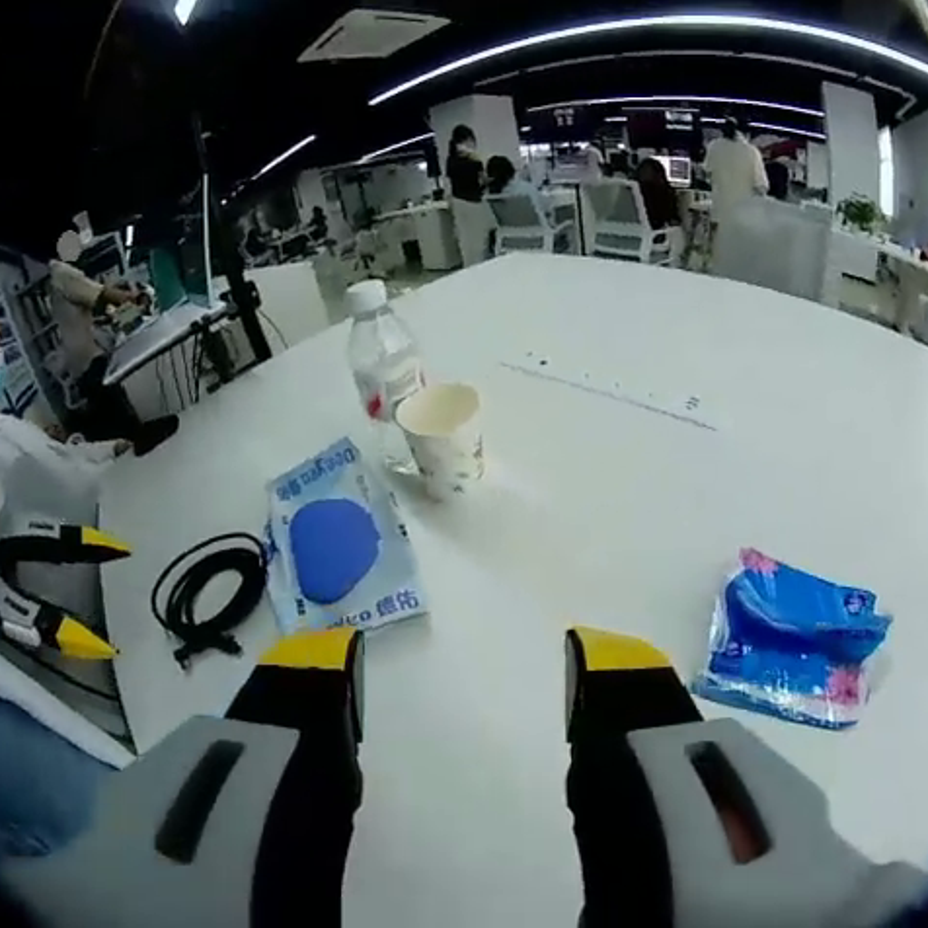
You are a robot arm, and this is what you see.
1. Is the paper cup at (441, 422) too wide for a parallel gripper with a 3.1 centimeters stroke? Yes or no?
Yes
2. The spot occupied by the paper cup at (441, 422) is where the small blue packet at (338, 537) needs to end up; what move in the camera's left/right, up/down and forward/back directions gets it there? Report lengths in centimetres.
8.5 to the right / 9.3 up / 0.1 back
